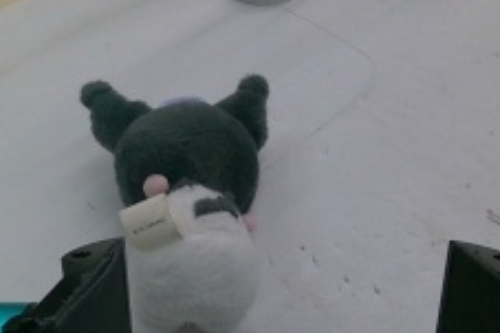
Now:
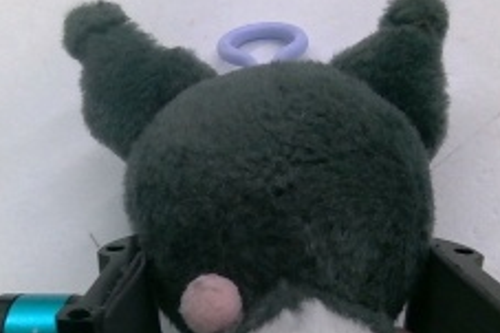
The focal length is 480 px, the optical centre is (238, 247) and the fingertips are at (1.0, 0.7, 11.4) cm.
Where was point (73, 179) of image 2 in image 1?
[79, 175]
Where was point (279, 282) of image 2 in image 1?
[183, 177]
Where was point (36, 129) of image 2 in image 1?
[55, 151]
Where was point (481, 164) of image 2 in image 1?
[297, 160]
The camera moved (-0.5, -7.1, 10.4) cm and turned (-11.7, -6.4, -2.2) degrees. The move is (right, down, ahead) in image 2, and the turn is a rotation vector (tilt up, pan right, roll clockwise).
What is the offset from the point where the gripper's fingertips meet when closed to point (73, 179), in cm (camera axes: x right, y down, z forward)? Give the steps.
Same point in image 1: (79, 175)
Lens distortion: small
Without the rotation = (79, 175) rotated by (11.7, 6.4, 2.2) degrees = (135, 69)
Disparity in y = 69 − 179 = -110 px
Pixels from centre = 69 − 247 = -178 px
Depth = (focal length × move down − pixels from centre × move ahead) / disparity = (480 × (-7.1) − (-178) × 10.4) / (-110) = (-3408 − (-1851.2)) / (-110) = -1556.8 / (-110) = 14.2 cm
Right of the camera = (x − centre x) × depth / focal length = (73 − 238) × 14.2 / 480 = -4.9 cm
Down from the camera = (y − centre y) × depth / focal length = (179 − 247) × 14.2 / 480 = -2.0 cm
From the fingertips = (right, down, depth) − fingertips = (-4.9, -2.0, 14.2) − (1.0, 0.7, 11.4) = (-5.9, -2.7, 2.8) cm
Between the fingers? no
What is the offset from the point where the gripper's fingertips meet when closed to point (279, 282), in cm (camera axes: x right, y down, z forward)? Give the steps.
Same point in image 1: (183, 177)
Lens distortion: small
Without the rotation = (183, 177) rotated by (11.7, 6.4, 2.2) degrees = (240, 72)
Disparity in y = 72 − 282 = -210 px
Pixels from centre = 72 − 247 = -175 px
Depth = (focal length × move down − pixels from centre × move ahead) / disparity = (480 × (-7.1) − (-175) × 10.4) / (-210) = (-3408 − (-1820)) / (-210) = -1588 / (-210) = 7.6 cm
Right of the camera = (x − centre x) × depth / focal length = (279 − 238) × 7.6 / 480 = 0.6 cm
Down from the camera = (y − centre y) × depth / focal length = (282 − 247) × 7.6 / 480 = 0.6 cm
From the fingertips = (right, down, depth) − fingertips = (0.6, 0.6, 7.6) − (1.0, 0.7, 11.4) = (-0.4, -0.1, -3.8) cm
Between the fingers? maybe
